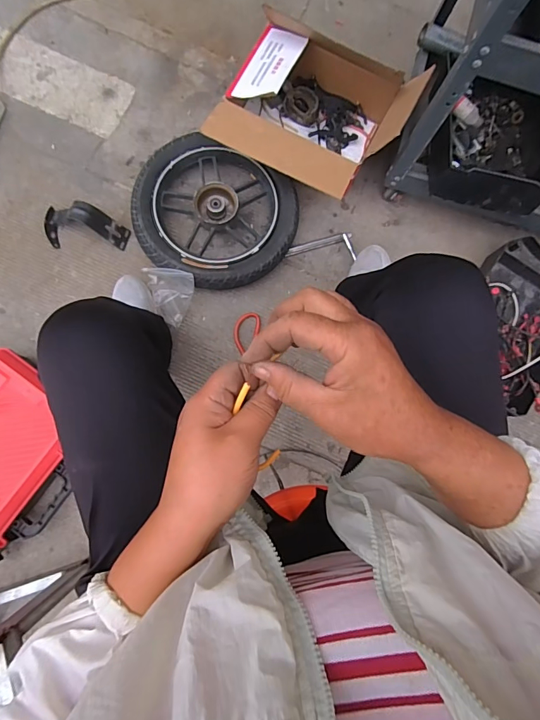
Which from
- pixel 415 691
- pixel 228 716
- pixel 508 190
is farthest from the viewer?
pixel 508 190

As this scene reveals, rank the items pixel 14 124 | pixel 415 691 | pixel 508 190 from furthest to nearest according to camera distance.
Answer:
1. pixel 14 124
2. pixel 508 190
3. pixel 415 691

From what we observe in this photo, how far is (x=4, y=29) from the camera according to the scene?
0.985 metres

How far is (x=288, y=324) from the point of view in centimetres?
25.5

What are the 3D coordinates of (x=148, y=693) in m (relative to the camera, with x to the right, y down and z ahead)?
(-0.058, 0.161, 0.197)

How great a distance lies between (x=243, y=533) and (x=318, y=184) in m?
0.726

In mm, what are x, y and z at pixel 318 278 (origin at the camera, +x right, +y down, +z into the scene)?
(112, -189, 944)

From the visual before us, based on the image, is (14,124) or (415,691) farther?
(14,124)

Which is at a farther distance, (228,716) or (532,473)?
(532,473)

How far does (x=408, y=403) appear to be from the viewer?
0.246 meters

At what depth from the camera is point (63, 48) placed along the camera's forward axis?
990mm

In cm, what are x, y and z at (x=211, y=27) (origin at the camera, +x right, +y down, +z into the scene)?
(-15.0, -85.3, 103.4)

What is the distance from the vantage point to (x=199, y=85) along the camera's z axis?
3.293ft

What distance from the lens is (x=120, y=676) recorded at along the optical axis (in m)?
0.194

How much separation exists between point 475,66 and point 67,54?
0.952 metres

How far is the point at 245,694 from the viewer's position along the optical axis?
7.51 inches

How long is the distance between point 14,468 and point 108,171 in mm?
685

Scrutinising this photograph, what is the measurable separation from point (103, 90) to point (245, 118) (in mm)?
425

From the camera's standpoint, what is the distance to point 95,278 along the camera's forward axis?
0.918 meters

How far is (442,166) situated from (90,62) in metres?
0.880

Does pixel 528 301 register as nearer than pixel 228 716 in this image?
No

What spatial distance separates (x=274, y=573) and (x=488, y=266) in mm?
889

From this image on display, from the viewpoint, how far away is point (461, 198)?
0.823 m
